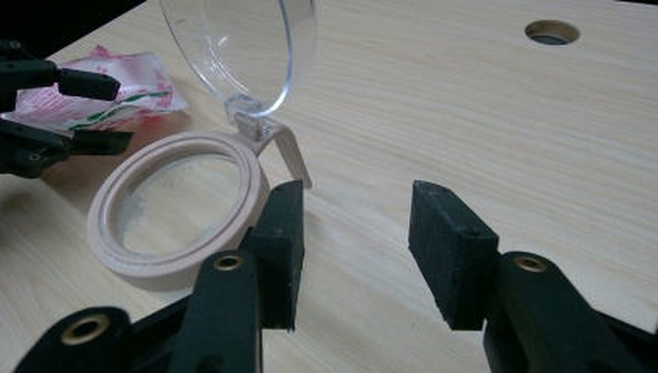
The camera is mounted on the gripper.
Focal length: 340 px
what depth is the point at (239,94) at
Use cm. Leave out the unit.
16.3
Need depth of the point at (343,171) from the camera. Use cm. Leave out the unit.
26.6
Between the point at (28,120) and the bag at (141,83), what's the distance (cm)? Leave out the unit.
9.7
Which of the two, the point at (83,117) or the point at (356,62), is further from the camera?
point at (356,62)
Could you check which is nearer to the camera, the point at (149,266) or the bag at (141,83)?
point at (149,266)
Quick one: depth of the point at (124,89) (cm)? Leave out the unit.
31.8
